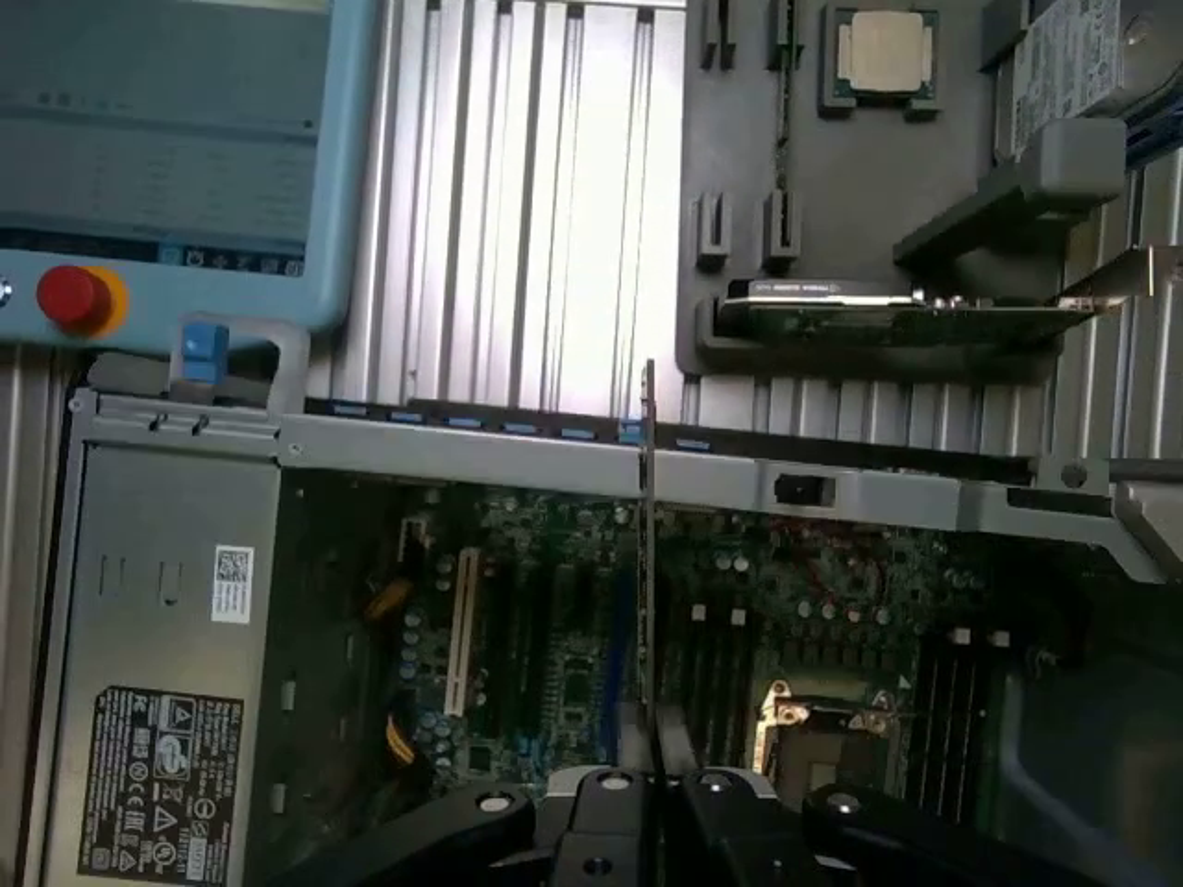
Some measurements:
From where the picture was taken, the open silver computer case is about 26 centimeters away.
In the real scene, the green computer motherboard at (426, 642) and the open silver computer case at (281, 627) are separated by 14 centimeters, point to point.
